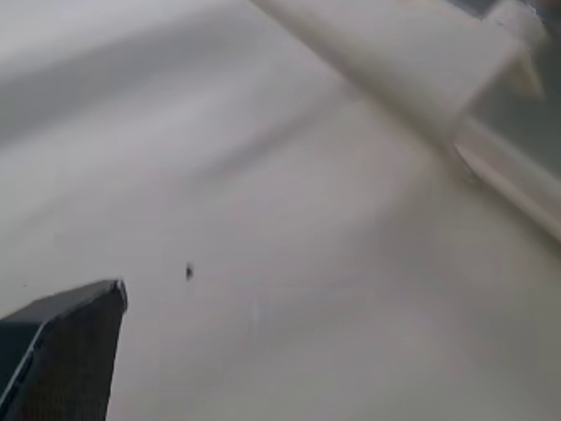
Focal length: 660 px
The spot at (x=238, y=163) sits 33.7 cm from the camera.
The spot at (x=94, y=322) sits 8.8 cm from the camera.
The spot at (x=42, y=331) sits 7.3 cm from the camera.
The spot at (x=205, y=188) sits 32.3 cm from the camera.
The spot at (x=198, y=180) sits 32.8 cm from the camera.
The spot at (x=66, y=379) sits 7.5 cm from the camera.
